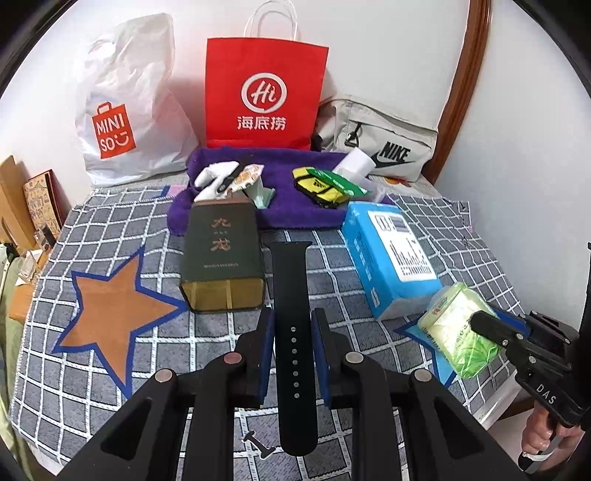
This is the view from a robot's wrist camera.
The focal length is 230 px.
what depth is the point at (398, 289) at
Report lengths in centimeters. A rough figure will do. 22 cm
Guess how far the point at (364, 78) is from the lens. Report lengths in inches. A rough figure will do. 17 in
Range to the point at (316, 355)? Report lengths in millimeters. 95 mm
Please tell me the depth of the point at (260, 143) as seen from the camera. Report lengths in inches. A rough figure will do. 17 in
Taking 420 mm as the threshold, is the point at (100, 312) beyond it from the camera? no
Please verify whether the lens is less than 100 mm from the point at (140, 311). no
